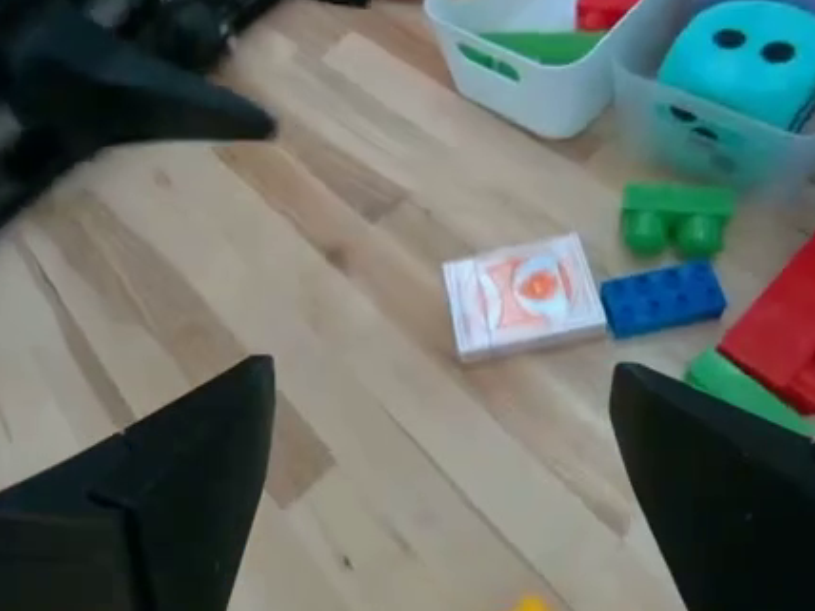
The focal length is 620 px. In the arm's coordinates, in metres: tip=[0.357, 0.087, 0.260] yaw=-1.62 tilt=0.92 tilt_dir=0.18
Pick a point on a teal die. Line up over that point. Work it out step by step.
Teal die: at (755, 58)
Going straight down, the gripper lands at: (547, 554)
Error right in the picture ≈ 0.153 m
Error up in the picture ≈ 0.248 m
Picture right, in the arm's axes = (cos(yaw), sin(yaw)) = (cos(-1.62), sin(-1.62)) = (-0.049, -0.999)
Picture up, in the arm's axes = (-sin(yaw), cos(yaw)) = (0.999, -0.049)
Move = error right × picture right + error up × picture up = 0.153 × (-0.049, -0.999) + 0.248 × (0.999, -0.049) = (0.240, -0.165) m
New position = tip + move = (0.357, 0.087) + (0.240, -0.165) = (0.597, -0.078) m
Distance to move = √(0.240² + (-0.165)²) = 0.291 m
Lined up to begin with (within 0.02 m)? 0.291 ≥ 0.02, so no
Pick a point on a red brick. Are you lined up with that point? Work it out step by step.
Red brick: at (808, 320)
Going straight down, the gripper lands at: (547, 554)
Error right in the picture ≈ 0.152 m
Error up in the picture ≈ 0.108 m
Picture right, in the arm's axes = (cos(yaw), sin(yaw)) = (cos(-1.62), sin(-1.62)) = (-0.049, -0.999)
Picture up, in the arm's axes = (-sin(yaw), cos(yaw)) = (0.999, -0.049)
Move = error right × picture right + error up × picture up = 0.152 × (-0.049, -0.999) + 0.108 × (0.999, -0.049) = (0.100, -0.157) m
New position = tip + move = (0.357, 0.087) + (0.100, -0.157) = (0.457, -0.070) m
Distance to move = √(0.100² + (-0.157)²) = 0.186 m
Lined up (within 0.02 m)? 0.186 ≥ 0.02, so no
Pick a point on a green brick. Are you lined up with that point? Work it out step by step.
Green brick: at (675, 219)
Going straight down, the gripper lands at: (547, 554)
Error right in the picture ≈ 0.103 m
Error up in the picture ≈ 0.187 m
Picture right, in the arm's axes = (cos(yaw), sin(yaw)) = (cos(-1.62), sin(-1.62)) = (-0.049, -0.999)
Picture up, in the arm's axes = (-sin(yaw), cos(yaw)) = (0.999, -0.049)
Move = error right × picture right + error up × picture up = 0.103 × (-0.049, -0.999) + 0.187 × (0.999, -0.049) = (0.182, -0.112) m
New position = tip + move = (0.357, 0.087) + (0.182, -0.112) = (0.539, -0.025) m
Distance to move = √(0.182² + (-0.112)²) = 0.214 m
Lined up (within 0.02 m)? 0.214 ≥ 0.02, so no
